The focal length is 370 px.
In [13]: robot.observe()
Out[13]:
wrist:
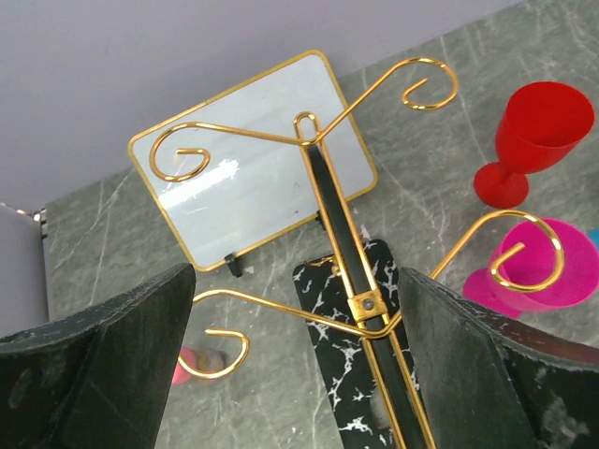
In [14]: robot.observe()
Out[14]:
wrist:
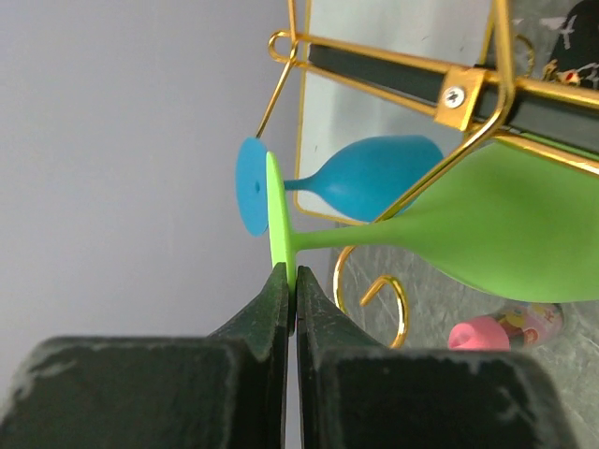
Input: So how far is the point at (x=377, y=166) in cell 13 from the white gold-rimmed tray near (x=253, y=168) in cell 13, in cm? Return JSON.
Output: {"result_cm": 19.7}
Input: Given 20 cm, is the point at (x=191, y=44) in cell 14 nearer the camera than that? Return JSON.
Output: {"result": false}
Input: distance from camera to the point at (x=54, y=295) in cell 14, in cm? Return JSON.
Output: {"result_cm": 49.8}
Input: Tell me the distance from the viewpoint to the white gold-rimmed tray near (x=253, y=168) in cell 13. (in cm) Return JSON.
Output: {"result_cm": 51.4}
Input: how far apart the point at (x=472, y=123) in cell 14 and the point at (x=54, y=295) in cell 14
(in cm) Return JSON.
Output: {"result_cm": 55.9}
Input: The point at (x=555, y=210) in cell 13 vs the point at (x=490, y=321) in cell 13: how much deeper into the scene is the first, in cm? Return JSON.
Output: {"result_cm": 40.9}
